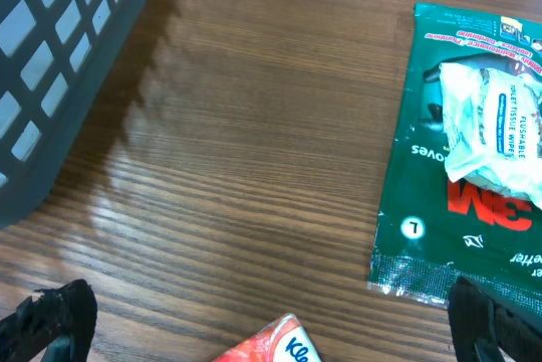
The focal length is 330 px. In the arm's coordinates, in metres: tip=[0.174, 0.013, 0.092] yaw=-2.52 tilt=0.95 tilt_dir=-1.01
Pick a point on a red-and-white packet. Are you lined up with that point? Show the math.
Red-and-white packet: at (280, 345)
Where the gripper would land if it went straight down: (261, 325)
Gap right in the picture ≈ 0.010 m
Gap up in the picture ≈ -0.011 m
Picture right, in the arm's axes = (cos(yaw), sin(yaw)) = (cos(-2.52), sin(-2.52)) = (-0.813, -0.582)
Picture up, in the arm's axes = (-sin(yaw), cos(yaw)) = (0.582, -0.813)
Move = gap right × picture right + gap up × picture up = 0.010 × (-0.813, -0.582) + (-0.011) × (0.582, -0.813) = (-0.015, 0.003) m
Target = tip + move = (0.174, 0.013) + (-0.015, 0.003) = (0.159, 0.016) m
Length of the move = √((-0.015)² + 0.003²) = 0.015 m
Lined up (within 0.02 m)? 0.015 < 0.02, so yes
